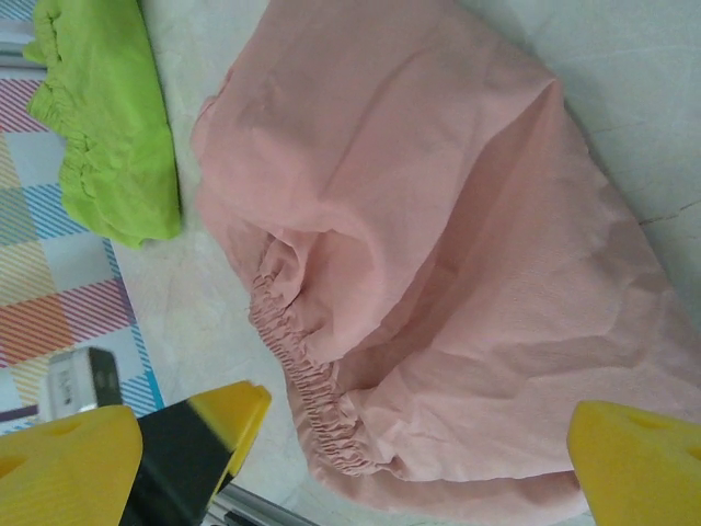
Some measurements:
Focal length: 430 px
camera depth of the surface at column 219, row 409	22 centimetres
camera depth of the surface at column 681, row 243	17 centimetres
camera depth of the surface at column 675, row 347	15 centimetres
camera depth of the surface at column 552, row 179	17 centimetres
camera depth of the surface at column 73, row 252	70 centimetres
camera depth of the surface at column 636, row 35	16 centimetres
